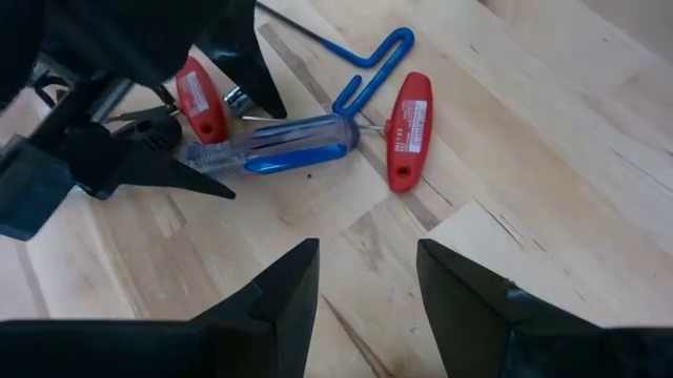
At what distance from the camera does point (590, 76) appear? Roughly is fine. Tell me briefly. Its depth is about 205mm.
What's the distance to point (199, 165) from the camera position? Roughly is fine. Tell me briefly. Its depth is about 208mm.
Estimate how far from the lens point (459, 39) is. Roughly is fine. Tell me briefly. Around 227mm.
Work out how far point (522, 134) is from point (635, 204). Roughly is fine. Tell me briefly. About 68mm.
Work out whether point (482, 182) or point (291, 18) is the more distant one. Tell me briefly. Point (291, 18) is more distant.
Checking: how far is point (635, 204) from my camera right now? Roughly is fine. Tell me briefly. It's roughly 181mm from the lens.
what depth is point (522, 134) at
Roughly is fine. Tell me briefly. Estimated at 201mm.
